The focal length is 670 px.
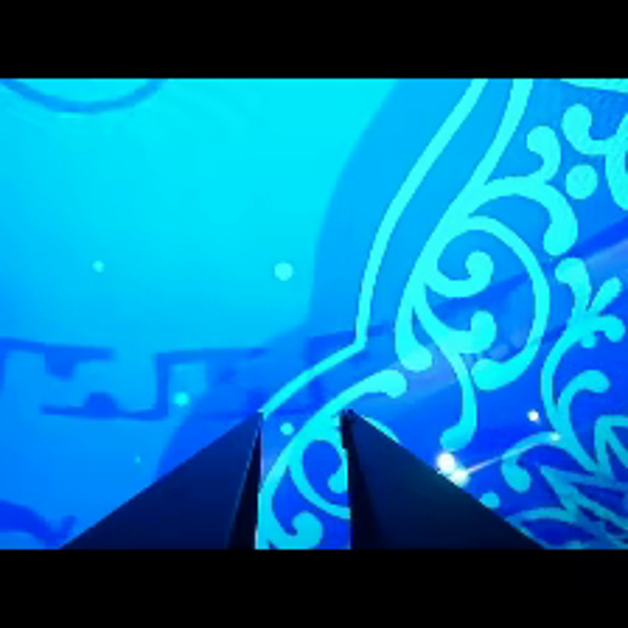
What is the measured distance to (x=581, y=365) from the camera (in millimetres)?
292

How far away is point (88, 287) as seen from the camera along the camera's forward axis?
278 mm

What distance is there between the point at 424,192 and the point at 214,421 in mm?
132

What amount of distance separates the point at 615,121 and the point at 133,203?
0.19 m

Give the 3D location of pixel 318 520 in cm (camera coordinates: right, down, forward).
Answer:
(1.2, 9.0, 31.0)

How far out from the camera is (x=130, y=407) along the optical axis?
0.29 m

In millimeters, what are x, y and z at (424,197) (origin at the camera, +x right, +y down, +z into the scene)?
(52, -51, 267)

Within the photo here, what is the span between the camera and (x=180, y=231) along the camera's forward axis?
271 mm

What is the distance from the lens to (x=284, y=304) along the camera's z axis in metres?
0.28

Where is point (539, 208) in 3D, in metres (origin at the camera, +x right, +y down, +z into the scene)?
(0.099, -0.047, 0.270)

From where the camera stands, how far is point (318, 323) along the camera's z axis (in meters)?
0.28

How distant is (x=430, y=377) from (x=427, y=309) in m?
0.03

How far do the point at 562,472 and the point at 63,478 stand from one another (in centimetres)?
22.6

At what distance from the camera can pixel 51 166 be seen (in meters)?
0.26

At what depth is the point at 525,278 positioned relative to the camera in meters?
0.28

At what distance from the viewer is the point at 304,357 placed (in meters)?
0.29

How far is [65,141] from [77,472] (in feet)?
0.47

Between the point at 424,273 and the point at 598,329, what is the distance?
0.08 meters
